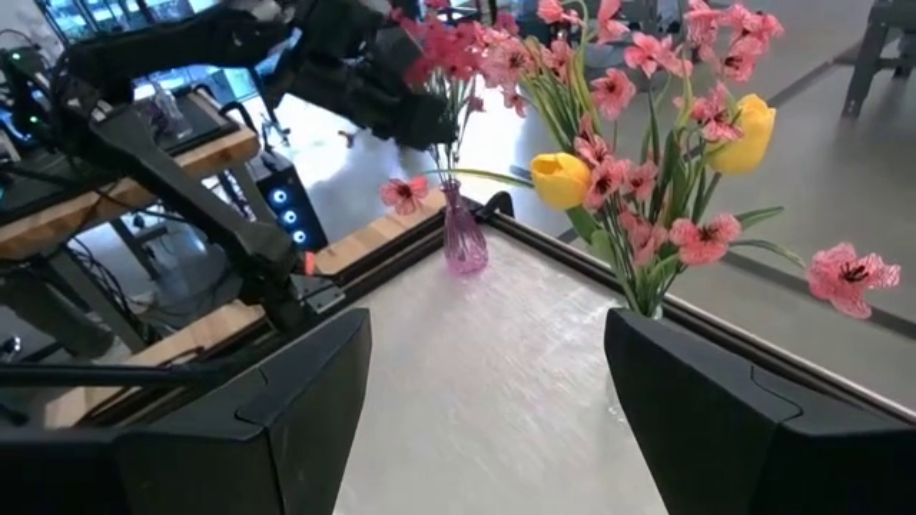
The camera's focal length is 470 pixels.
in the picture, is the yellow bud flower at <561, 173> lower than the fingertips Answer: No.
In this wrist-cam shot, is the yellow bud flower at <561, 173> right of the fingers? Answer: Yes.
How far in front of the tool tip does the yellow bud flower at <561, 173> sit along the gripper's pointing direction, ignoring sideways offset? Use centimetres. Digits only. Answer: 17.7
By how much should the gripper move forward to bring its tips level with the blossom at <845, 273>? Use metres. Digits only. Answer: 0.106
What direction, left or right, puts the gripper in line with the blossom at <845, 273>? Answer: right
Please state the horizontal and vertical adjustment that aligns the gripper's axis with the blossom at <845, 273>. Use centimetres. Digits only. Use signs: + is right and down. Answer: [17.4, 3.0]
